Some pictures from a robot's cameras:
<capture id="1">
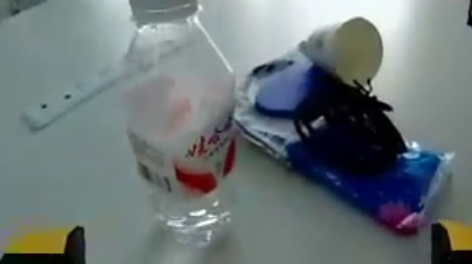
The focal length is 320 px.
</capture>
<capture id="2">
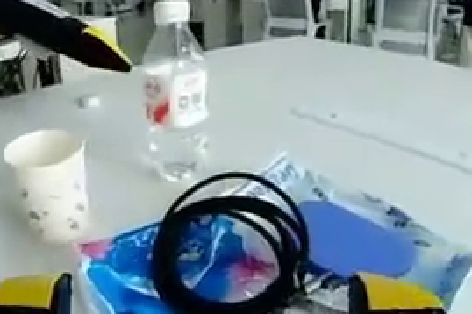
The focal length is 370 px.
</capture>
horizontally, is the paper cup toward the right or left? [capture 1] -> Right
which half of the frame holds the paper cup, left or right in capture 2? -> Left
